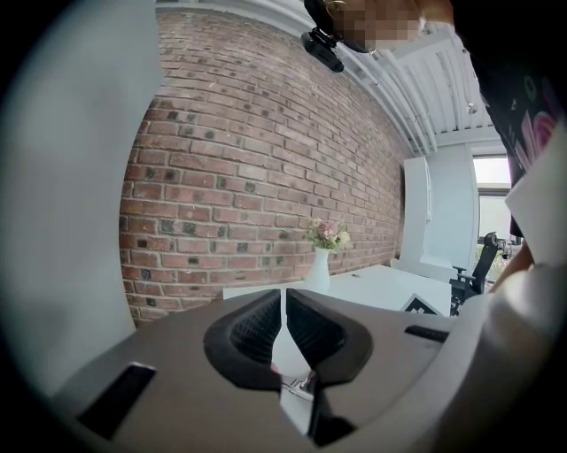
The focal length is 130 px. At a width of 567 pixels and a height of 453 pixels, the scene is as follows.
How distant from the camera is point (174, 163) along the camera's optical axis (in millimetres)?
378

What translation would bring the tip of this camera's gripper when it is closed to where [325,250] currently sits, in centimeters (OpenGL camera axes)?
(15.3, -4.6, -38.3)

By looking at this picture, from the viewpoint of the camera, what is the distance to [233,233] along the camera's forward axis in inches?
19.67

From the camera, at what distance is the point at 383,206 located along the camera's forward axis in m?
1.094

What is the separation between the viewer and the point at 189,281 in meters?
0.430

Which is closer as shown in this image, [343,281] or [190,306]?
[190,306]

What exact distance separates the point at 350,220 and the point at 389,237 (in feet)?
2.666

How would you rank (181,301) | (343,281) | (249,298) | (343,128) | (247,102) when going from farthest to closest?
(343,128) → (343,281) → (247,102) → (181,301) → (249,298)

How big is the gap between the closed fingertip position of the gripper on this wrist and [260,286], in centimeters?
51.7

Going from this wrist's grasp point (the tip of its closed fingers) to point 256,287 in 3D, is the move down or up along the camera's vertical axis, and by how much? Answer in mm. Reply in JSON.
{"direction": "down", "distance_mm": 221}

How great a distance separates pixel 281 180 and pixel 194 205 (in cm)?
36.5

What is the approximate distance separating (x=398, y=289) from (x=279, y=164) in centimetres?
90.8

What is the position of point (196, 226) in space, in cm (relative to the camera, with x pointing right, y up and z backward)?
(-31.3, -0.8, -43.6)

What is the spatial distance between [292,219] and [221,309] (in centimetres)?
56.4

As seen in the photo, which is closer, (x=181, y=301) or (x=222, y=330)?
(x=222, y=330)

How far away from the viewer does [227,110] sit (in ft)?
1.431

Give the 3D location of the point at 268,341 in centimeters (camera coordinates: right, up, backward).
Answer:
(-1.0, -8.6, -8.0)

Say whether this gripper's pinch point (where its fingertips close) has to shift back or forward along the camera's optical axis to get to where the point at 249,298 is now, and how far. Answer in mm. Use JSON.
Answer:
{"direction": "back", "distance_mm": 25}

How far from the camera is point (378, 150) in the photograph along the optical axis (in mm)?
1032

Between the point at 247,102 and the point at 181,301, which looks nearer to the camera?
the point at 181,301

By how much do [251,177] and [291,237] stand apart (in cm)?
31.9

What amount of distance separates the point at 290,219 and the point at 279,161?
27.0 cm

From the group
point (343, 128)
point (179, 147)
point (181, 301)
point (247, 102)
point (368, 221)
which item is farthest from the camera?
point (368, 221)

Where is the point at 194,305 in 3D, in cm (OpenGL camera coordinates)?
(-35.9, -33.0, -43.9)

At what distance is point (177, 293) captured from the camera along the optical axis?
0.409 metres

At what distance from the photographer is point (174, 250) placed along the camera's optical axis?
0.404 metres

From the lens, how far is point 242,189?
50.2cm
